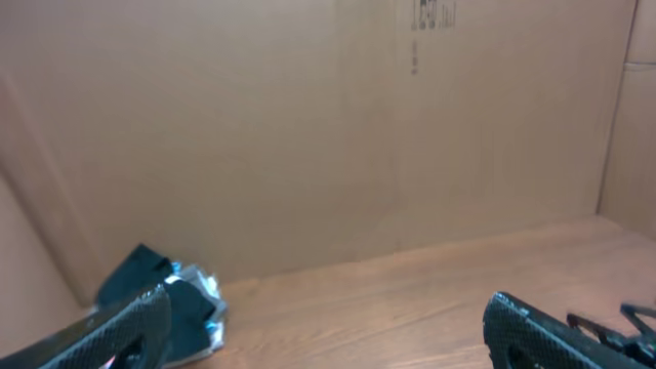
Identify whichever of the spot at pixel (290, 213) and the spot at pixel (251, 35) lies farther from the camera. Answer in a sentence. In terms of distance to the camera, between the spot at pixel (290, 213) and the spot at pixel (251, 35) the larger belongs to the spot at pixel (290, 213).
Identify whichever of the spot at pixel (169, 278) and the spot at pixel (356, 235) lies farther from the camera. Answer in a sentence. In terms of distance to the camera, between the spot at pixel (169, 278) and the spot at pixel (356, 235) the larger belongs to the spot at pixel (356, 235).
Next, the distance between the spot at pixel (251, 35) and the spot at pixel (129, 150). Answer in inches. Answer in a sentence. The spot at pixel (129, 150) lies at a distance from the spot at pixel (251, 35) of about 15.3 inches.
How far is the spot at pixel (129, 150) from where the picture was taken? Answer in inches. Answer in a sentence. From where the picture was taken, the spot at pixel (129, 150) is about 30.5 inches away.
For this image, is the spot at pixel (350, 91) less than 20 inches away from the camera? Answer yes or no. No.
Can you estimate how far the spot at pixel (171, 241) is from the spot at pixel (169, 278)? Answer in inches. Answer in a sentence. The distance separating the spot at pixel (169, 278) and the spot at pixel (171, 241) is roughly 6.8 inches.
